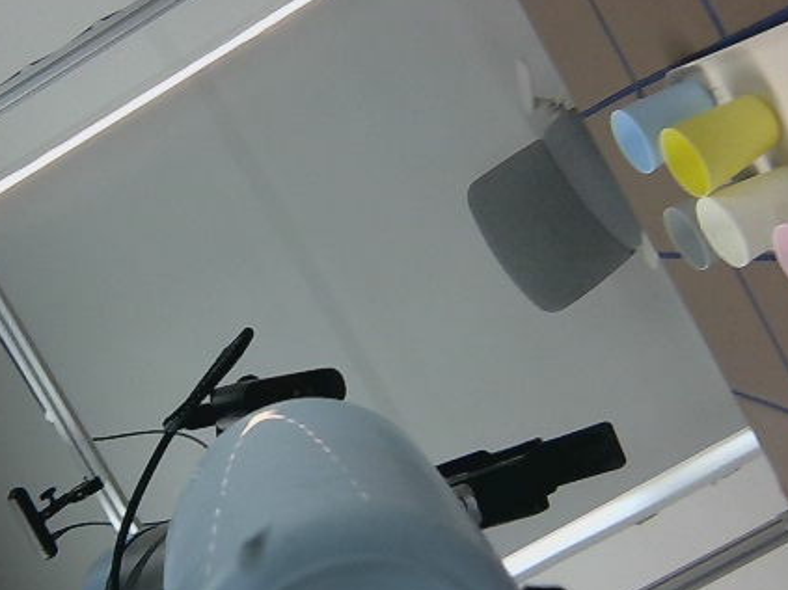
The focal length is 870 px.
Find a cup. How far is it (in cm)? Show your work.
Location: (712, 146)
Endpoints: (708, 112), (738, 172)
Span in the image = √((738 − 708)² + (172 − 112)²) = 67 px
Actual span ≈ 6.3 cm
Distance = focal length × actual span ÷ span in the image = 870 × 6.3 ÷ 67 = 81.8 cm
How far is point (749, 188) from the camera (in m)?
0.81
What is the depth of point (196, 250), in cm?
256.9
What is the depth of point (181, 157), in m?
2.55
